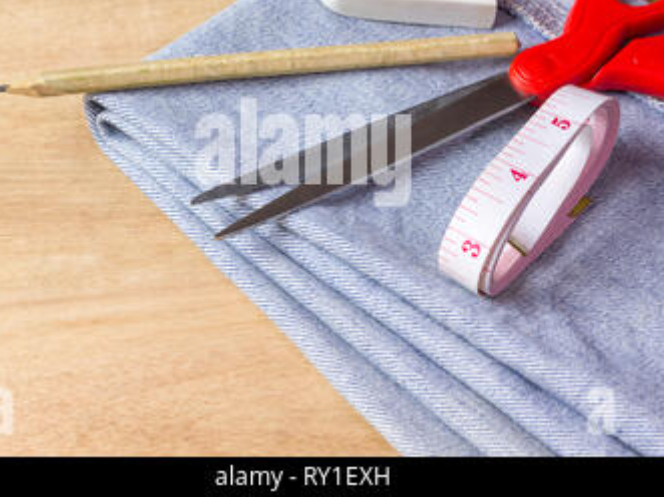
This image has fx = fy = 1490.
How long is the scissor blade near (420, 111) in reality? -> Approximately 4.1in.
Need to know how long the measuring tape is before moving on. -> 2.6in or so.
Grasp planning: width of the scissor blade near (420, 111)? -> Close to 0.6in.
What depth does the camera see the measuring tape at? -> About 16.2in from the camera.
